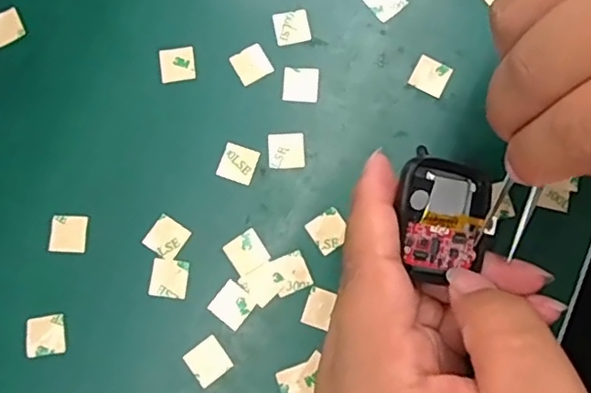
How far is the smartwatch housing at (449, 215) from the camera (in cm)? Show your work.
Edges: (422, 144), (422, 283)
True span ≈ 5.0 cm
Span in pixels = 283 - 144 = 139 px
Focal length ≈ 590 px
Distance = focal length · true span / span in pixels = 590 · 5.0 / 139 = 21.2 cm
